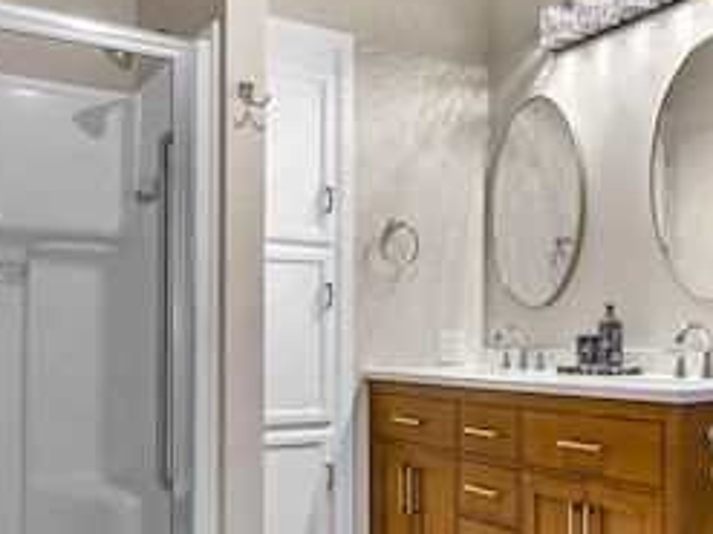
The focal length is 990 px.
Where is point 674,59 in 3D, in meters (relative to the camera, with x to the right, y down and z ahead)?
(1.00, -0.66, 3.04)

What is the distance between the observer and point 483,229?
150 inches

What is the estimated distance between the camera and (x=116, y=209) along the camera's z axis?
9.55 ft

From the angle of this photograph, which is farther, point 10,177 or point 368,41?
point 368,41

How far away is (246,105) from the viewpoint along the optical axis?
9.65 ft

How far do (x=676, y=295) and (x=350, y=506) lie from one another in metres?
1.37

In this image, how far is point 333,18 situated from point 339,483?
162 centimetres

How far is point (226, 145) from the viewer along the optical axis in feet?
9.59

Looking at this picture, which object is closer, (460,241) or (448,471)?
(448,471)

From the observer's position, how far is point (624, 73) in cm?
323

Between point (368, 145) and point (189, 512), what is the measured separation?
4.62 feet

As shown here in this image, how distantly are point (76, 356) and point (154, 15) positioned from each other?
126cm

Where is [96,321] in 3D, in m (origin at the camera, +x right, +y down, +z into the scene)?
(-0.70, 0.15, 2.87)

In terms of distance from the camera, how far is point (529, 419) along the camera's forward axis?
2733 mm

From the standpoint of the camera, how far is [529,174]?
361 centimetres

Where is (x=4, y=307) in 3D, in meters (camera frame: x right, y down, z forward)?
(-0.90, 0.11, 2.77)

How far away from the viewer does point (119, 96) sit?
2926 mm

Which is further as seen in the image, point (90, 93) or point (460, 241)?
point (460, 241)

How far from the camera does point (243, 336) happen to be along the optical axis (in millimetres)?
2901

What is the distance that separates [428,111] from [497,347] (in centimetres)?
92

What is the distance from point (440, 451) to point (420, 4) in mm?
1671
